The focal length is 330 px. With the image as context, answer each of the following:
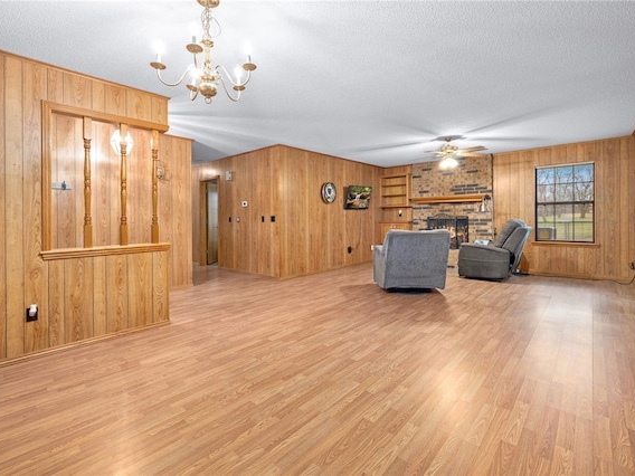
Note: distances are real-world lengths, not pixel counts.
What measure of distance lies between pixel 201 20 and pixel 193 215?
640cm

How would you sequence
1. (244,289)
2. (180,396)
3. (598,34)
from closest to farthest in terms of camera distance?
(180,396)
(598,34)
(244,289)

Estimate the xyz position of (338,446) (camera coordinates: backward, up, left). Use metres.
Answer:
(-1.59, -1.01, -0.10)

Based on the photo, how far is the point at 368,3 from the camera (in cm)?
211

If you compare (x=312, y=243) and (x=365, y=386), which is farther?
(x=312, y=243)

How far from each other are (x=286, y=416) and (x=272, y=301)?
264 cm

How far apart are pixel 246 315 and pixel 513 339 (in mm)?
2690

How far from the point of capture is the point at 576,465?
1445mm

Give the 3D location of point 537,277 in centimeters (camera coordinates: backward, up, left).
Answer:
(-600, -72, -400)

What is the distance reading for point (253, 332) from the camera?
3179 mm

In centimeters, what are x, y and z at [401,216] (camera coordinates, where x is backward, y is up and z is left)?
(-871, 57, -223)

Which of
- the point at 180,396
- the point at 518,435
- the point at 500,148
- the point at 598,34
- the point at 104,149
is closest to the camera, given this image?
the point at 518,435

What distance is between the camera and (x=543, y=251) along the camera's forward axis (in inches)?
253

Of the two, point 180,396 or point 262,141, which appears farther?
point 262,141

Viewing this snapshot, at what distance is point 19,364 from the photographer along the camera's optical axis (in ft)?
8.48

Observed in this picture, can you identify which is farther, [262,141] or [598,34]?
[262,141]

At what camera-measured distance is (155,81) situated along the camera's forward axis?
3.26 meters

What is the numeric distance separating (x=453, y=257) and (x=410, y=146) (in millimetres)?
2825

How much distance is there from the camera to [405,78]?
3.24 m

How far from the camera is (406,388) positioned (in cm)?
211

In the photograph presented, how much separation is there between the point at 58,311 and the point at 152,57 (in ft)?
7.67

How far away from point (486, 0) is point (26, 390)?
3908 mm

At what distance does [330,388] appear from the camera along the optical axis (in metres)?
2.12
